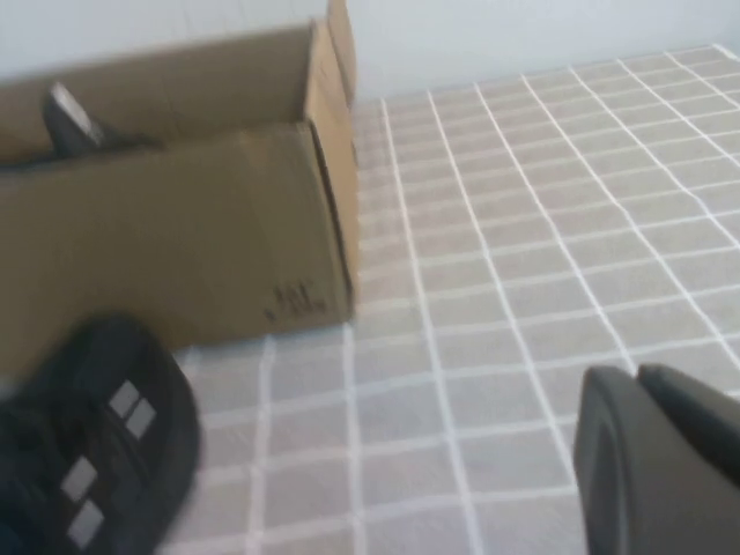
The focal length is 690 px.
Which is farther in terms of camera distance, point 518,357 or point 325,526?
point 518,357

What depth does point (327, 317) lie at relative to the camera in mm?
419

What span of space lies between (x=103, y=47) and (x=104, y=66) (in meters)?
0.164

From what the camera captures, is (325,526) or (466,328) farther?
(466,328)

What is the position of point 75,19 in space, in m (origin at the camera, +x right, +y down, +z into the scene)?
(-0.266, -0.250, 0.658)

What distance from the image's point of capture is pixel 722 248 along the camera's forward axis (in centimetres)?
42.2

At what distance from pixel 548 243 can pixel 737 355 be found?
0.469 ft

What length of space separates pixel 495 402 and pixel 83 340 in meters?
0.212

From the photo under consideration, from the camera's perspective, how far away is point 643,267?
1.372 ft

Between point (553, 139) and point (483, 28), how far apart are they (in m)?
0.181

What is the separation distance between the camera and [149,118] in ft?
1.811

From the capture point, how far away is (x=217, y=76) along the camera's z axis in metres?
0.536

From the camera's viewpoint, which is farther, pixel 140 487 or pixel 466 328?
pixel 466 328

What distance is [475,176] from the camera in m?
0.558

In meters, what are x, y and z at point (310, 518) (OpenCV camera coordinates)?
(-0.022, 0.104, 0.310)

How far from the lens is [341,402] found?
1.198 ft

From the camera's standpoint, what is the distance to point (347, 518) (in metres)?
0.306

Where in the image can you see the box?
(174, 230)
